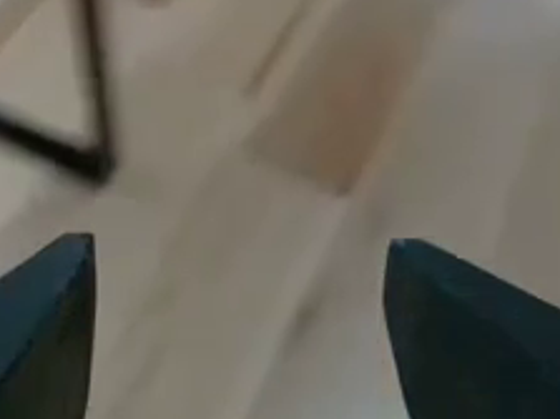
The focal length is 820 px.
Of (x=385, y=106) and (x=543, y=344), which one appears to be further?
(x=385, y=106)

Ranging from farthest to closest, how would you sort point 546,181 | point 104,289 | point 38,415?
point 546,181, point 104,289, point 38,415

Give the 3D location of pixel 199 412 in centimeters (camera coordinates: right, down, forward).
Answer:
(-2.2, 5.2, 21.6)

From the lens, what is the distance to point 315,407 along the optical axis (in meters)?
0.221

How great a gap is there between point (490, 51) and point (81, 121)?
0.144 m

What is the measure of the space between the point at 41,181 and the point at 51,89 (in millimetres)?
37

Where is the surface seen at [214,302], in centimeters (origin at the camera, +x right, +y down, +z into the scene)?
(-1.9, 2.6, 23.2)

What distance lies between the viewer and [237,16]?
0.289 m

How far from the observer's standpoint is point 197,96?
0.268m

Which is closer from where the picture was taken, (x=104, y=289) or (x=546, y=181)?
(x=104, y=289)

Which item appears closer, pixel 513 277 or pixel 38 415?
pixel 38 415

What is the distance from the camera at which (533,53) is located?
0.960 ft

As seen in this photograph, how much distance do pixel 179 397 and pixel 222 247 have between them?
46mm

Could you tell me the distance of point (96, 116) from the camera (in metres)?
0.220

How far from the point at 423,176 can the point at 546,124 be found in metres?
0.049

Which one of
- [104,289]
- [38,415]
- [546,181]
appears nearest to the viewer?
[38,415]

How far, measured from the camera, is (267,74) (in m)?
0.276

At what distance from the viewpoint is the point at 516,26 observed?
0.981 feet

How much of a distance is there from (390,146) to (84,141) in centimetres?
9.8

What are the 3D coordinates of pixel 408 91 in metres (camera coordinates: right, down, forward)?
(0.042, -0.040, 0.278)

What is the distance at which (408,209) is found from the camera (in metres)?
0.255

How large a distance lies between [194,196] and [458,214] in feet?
0.262

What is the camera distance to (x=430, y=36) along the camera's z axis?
0.959ft
